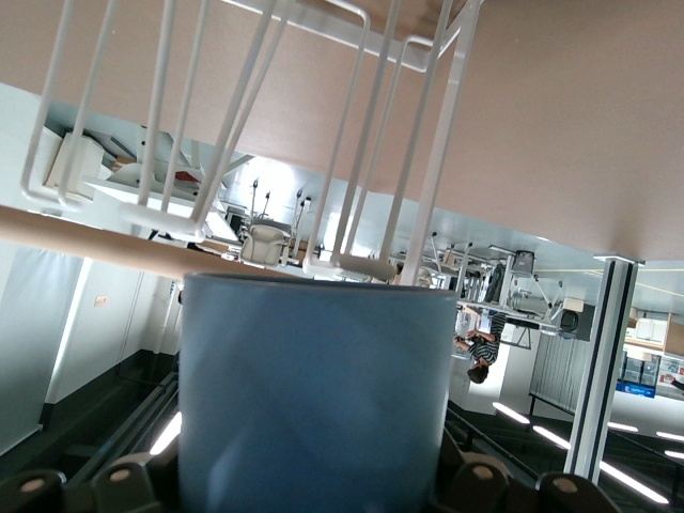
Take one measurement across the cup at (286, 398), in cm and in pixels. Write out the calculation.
Real span ≈ 6.8 cm
Endpoints: (178, 392), (446, 407)
Span in pixels = √((446 - 178)² + (407 - 392)²) = 268 px
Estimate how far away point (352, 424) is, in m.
0.094
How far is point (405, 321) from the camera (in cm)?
9.5
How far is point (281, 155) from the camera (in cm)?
56.3
